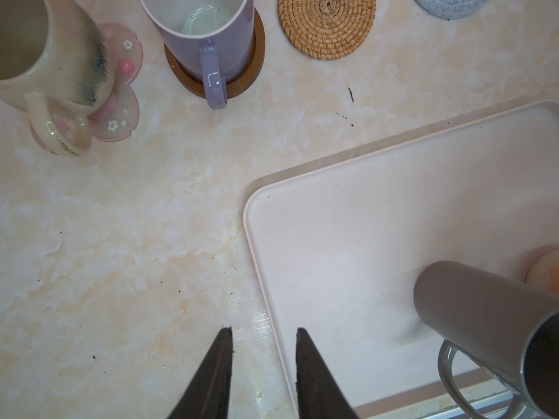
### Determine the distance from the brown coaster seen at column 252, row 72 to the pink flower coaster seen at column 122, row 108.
15.1 cm

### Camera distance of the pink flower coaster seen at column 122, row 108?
25.0 cm

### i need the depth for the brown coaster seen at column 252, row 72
25.1 cm

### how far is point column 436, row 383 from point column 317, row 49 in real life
38.6 cm

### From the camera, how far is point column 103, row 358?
26.2 cm

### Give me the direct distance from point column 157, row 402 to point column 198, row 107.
32.5 cm

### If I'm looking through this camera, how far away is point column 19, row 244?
24.7 cm

